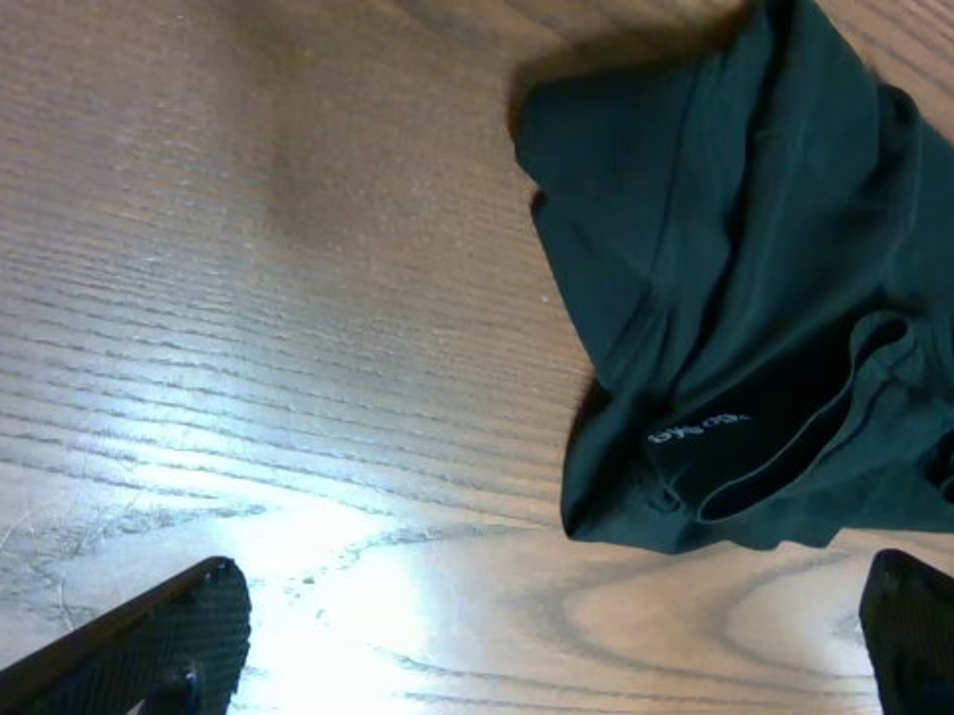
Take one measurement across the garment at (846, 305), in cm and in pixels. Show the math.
Physical span ≈ 23.8 cm
Endpoints: (841, 39), (851, 525)
Apparent span = √((851 - 841)² + (525 - 39)²) = 486 px
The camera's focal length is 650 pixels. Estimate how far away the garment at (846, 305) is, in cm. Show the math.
Depth = focal length · physical span / apparent span = 650 · 23.8 / 486 = 31.8 cm
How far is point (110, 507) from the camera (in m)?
0.22
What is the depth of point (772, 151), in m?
0.26
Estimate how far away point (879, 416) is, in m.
0.30
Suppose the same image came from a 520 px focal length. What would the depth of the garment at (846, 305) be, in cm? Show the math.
Depth = focal length · physical span / apparent span = 520 · 23.8 / 486 = 25.5 cm
